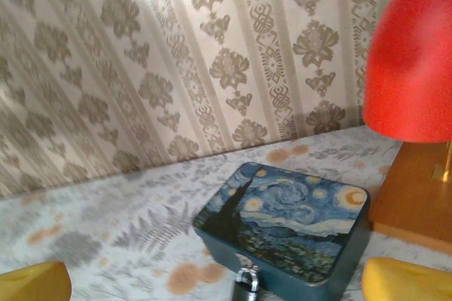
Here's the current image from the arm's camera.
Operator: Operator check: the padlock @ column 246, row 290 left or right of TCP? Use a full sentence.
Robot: To bring the tool in line with the padlock @ column 246, row 290, nudge it right.
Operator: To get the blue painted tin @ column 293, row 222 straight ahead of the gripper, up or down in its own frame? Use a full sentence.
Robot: In the end effector's frame, the vertical direction toward the blue painted tin @ column 293, row 222 is down.
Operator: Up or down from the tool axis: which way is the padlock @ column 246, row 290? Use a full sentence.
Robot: In the tool frame, pointing straight at the padlock @ column 246, row 290 requires the gripper to move down.
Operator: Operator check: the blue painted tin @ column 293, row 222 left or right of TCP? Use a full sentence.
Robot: To bring the tool in line with the blue painted tin @ column 293, row 222, nudge it right.
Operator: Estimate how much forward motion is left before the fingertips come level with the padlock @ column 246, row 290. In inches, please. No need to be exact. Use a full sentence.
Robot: Counting only the direction the gripper points, the padlock @ column 246, row 290 is ahead of the jaw tips by 6 inches.
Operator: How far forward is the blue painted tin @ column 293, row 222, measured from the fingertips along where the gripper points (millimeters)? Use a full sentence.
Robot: Moving straight along its axis, the tool tip reaches the level of the blue painted tin @ column 293, row 222 after 189 millimeters.
